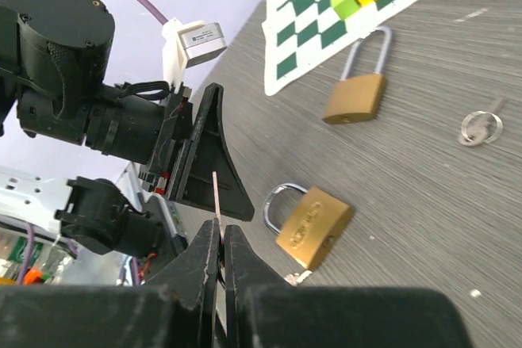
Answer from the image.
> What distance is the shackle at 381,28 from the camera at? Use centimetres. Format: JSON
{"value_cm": 36.5}
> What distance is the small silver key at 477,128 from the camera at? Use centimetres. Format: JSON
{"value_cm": 25.0}
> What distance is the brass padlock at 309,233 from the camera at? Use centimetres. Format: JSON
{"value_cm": 30.6}
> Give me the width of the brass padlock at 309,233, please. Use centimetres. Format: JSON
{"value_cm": 6.4}
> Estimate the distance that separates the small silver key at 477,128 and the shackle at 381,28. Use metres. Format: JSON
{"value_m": 0.174}
